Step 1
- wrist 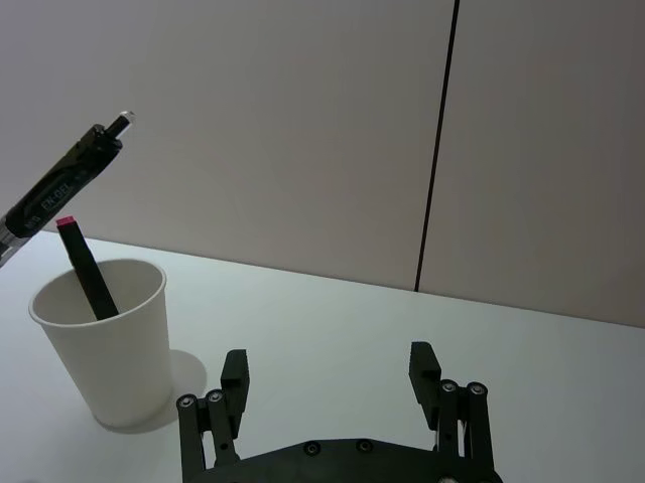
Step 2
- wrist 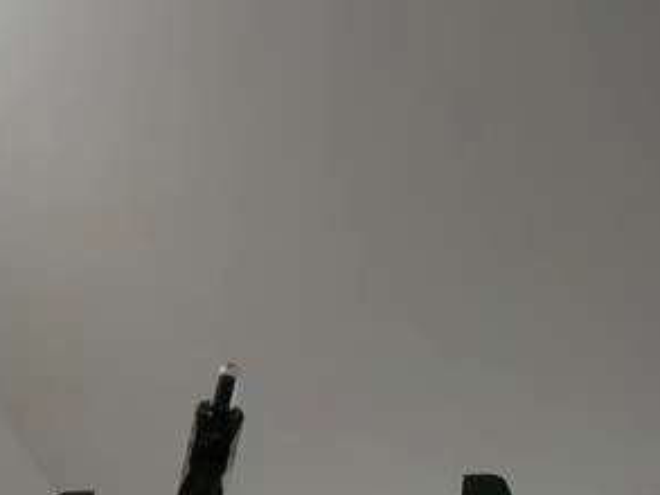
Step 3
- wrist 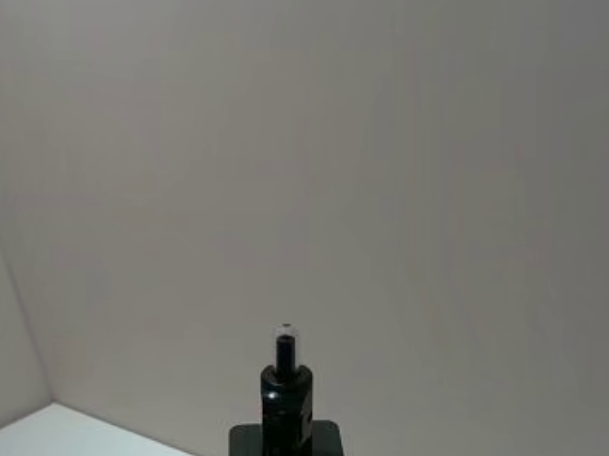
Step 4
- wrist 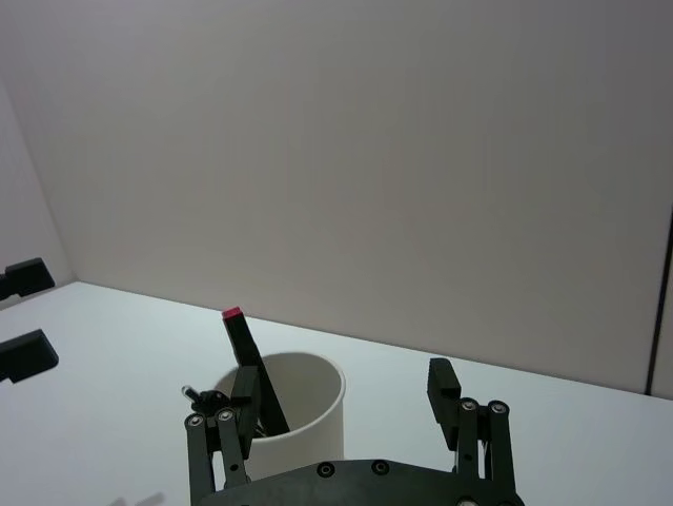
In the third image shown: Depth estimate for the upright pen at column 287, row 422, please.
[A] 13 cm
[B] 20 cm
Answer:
A
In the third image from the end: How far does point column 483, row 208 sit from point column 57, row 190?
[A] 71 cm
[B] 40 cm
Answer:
B
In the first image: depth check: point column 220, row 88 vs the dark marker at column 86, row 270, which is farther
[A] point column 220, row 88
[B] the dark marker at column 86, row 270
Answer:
A
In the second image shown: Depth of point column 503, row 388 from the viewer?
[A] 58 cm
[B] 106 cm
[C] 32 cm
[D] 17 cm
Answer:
A
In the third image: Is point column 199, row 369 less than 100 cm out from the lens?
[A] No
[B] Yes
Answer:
B
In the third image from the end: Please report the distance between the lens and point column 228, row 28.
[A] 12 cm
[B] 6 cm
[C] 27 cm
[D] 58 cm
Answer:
D
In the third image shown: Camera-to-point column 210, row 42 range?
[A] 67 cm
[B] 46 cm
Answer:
B
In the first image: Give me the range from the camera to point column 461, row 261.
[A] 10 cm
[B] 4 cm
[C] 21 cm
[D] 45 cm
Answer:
D
